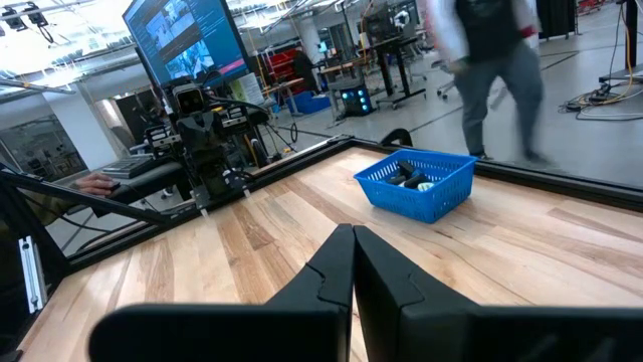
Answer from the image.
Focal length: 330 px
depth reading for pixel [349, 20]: 14.2 feet
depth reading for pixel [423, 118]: 11.5 feet
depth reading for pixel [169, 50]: 4.0 feet
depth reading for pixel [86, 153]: 14.1 feet
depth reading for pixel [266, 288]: 1.4 feet
